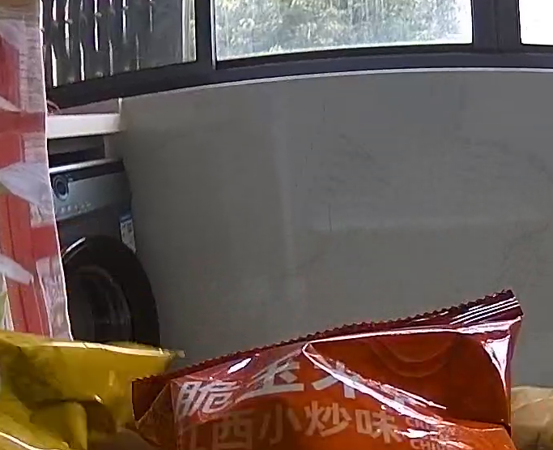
1. From this vantage point, how far off is the spot at pixel [349, 372]? Reply in plain English.
Looks like 14 cm.
2. From this vantage point, how far off is the spot at pixel [19, 221]? Reply in plain English.
Looks like 74 cm.
3. From this vantage point, how far off is the spot at pixel [86, 20]? Reply in plain English.
Looks like 170 cm.
4. From this vantage point, how far off is the spot at pixel [125, 20]? Reply in plain English.
Looks like 167 cm.
5. From this vantage point, how far off is the spot at pixel [39, 277]? Reply in plain English.
Looks like 77 cm.
6. From this vantage point, how far off is the spot at pixel [226, 284]? Reply in plain English.
Looks like 148 cm.
7. How far off is the spot at pixel [278, 132] from whoever took this picture? Reply in plain English.
That's 139 cm.
8. Find the real distance, not the image one, between the spot at pixel [19, 221] and the spot at pixel [86, 20]. Reply in plain English.
Roughly 116 cm.
